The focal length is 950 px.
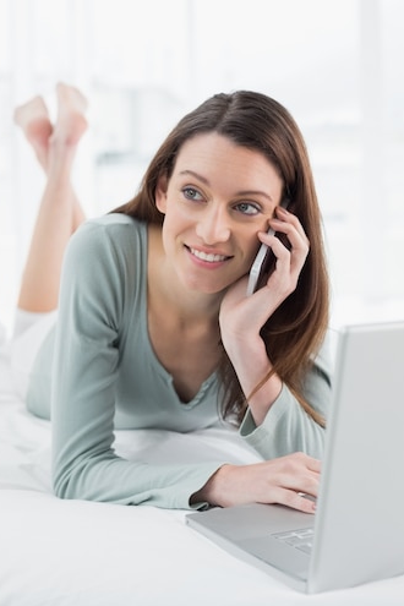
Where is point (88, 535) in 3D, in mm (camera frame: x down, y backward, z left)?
(309, -1264, 150)

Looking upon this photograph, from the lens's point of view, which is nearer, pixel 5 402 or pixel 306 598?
pixel 306 598

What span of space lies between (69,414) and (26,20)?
499 centimetres

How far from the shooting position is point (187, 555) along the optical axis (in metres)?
1.21

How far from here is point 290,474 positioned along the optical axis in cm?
136

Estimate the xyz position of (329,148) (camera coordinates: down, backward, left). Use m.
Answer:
(-1.22, -7.44, -1.01)

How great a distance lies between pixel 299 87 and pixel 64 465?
634 centimetres

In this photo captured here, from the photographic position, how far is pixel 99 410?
5.17 feet

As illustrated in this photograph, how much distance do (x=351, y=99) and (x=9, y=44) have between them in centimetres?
273

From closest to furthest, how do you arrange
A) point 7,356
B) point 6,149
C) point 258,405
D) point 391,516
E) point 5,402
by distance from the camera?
point 391,516
point 258,405
point 5,402
point 7,356
point 6,149

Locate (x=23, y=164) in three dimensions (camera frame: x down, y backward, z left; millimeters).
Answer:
(-884, -6047, 1138)

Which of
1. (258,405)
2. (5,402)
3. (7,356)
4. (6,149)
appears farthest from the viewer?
(6,149)

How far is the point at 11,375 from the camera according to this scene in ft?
8.11

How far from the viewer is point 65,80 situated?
7042 millimetres

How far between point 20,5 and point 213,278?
193 inches

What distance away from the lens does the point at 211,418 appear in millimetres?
1981

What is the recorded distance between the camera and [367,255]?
273 inches

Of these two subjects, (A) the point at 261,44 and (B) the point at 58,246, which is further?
(A) the point at 261,44

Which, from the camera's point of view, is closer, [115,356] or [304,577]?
[304,577]

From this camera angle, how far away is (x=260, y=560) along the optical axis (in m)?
1.17

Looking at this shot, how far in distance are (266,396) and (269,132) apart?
45 cm

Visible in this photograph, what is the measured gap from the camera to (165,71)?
7.56 m

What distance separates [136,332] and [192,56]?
19.3ft
